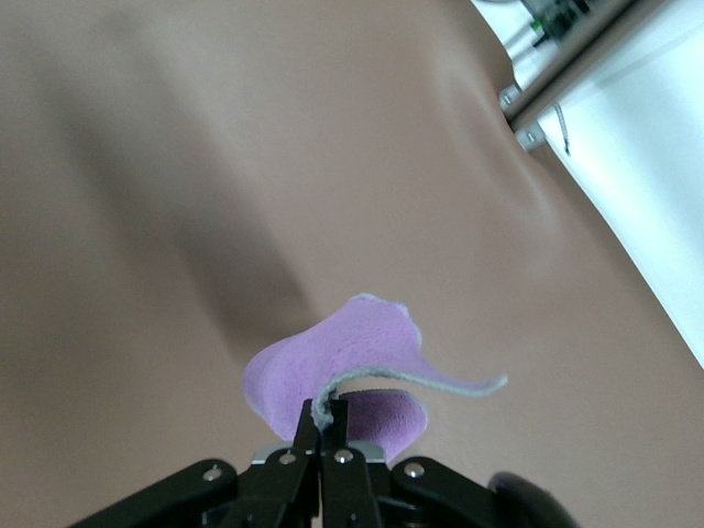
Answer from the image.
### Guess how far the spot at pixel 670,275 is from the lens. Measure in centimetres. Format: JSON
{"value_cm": 54.7}

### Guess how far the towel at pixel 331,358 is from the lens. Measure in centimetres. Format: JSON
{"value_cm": 17.0}

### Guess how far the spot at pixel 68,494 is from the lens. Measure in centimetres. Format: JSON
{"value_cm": 45.1}

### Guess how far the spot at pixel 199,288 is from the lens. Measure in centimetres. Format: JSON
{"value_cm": 49.1}

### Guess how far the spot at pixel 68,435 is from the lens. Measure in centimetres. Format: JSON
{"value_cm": 45.8}

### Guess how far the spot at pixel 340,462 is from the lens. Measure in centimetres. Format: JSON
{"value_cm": 11.5}

